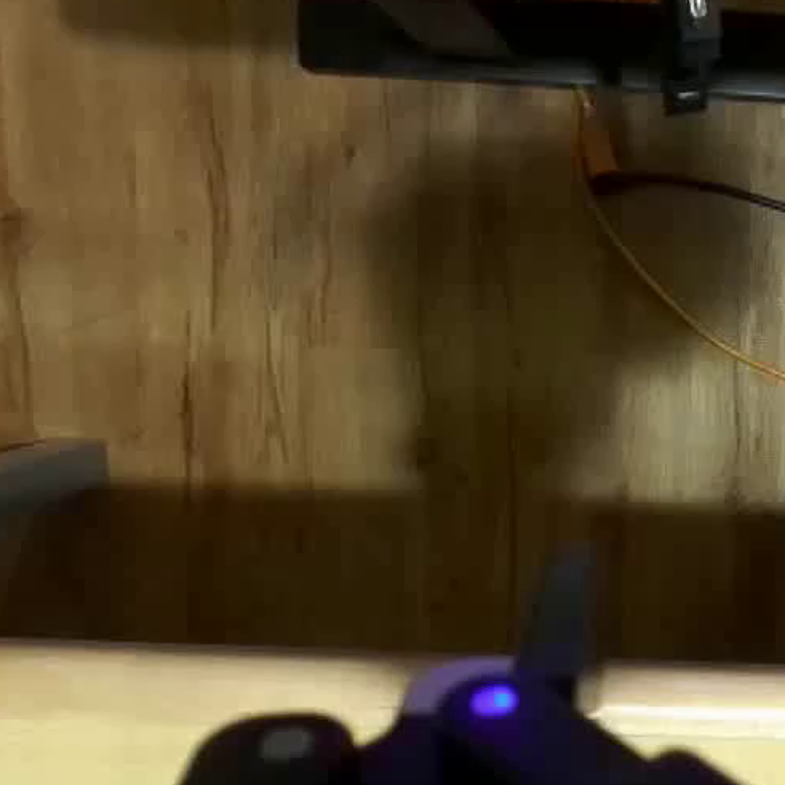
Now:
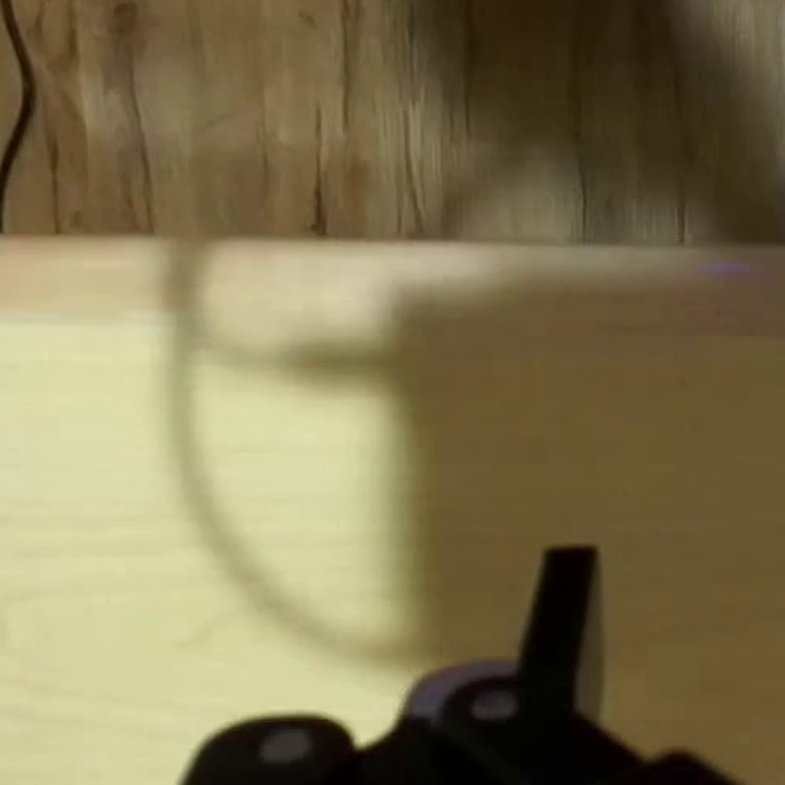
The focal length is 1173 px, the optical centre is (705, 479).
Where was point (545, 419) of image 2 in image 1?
out of view
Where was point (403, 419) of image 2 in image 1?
hidden
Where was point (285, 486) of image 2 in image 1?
out of view
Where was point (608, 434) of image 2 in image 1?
out of view
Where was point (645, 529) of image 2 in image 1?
out of view
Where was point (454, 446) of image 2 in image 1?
out of view
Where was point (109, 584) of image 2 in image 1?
out of view
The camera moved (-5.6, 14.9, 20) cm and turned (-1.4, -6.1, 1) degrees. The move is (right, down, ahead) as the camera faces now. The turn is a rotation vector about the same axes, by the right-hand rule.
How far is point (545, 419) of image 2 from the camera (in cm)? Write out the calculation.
Match in image 1: out of view, so can't triangulate
Depth by eye ≈ 36.4 cm
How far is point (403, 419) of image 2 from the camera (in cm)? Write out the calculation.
Match in image 1: hidden, so can't triangulate
Depth by eye ≈ 36.6 cm
